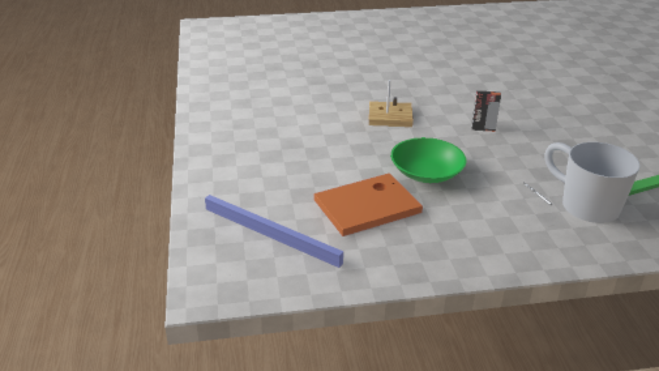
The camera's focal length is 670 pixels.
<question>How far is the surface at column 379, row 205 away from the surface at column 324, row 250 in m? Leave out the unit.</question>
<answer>0.119</answer>
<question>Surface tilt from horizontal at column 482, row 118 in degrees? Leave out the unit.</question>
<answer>90</answer>
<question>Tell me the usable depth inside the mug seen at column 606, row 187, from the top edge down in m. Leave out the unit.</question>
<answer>0.069</answer>
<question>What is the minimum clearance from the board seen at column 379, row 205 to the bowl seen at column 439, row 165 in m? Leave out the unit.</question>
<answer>0.012</answer>
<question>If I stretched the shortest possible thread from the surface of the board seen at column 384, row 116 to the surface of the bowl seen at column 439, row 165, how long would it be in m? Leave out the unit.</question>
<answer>0.076</answer>
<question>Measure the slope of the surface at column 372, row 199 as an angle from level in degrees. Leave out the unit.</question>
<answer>0</answer>
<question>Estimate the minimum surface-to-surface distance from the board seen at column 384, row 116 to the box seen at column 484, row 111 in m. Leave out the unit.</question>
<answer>0.092</answer>
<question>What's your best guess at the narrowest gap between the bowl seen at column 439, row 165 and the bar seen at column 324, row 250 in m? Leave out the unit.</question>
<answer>0.177</answer>
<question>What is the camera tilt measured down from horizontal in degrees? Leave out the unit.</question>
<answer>35</answer>
